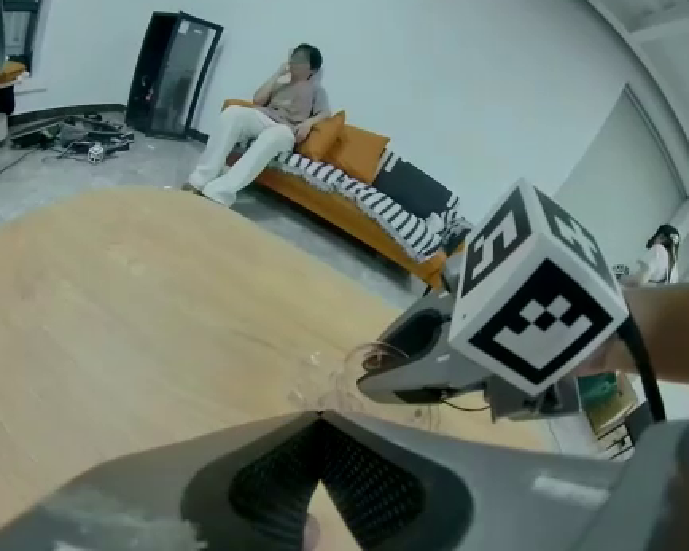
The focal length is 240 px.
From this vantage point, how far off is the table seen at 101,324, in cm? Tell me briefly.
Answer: Close to 14.4 cm.
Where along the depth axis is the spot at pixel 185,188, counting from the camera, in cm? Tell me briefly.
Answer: It's about 104.5 cm away.
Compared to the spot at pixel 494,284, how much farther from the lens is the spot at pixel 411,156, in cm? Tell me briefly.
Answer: 155.5 cm behind.
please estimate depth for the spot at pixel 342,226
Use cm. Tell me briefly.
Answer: Depth: 136.5 cm.
